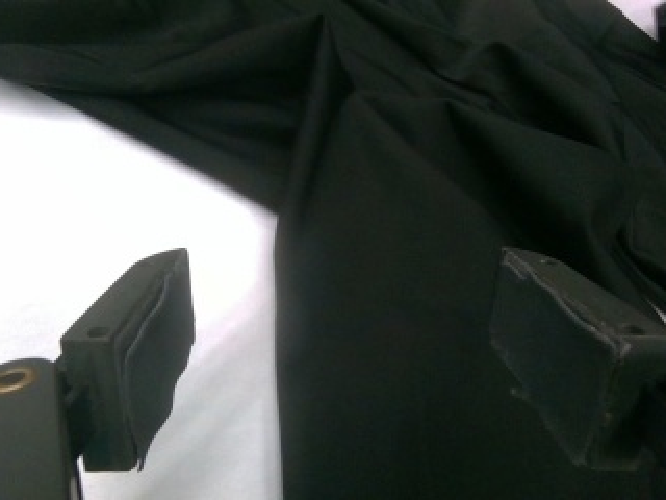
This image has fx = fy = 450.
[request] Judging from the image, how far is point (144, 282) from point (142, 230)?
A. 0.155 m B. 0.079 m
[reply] B
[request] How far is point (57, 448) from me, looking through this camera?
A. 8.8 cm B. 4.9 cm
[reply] B
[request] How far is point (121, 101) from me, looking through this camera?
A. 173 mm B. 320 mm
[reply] A
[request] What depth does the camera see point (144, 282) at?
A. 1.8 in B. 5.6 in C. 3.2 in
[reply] C
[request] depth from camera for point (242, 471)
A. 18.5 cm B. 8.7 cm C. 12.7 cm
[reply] C
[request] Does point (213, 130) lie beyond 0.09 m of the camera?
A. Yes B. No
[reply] A
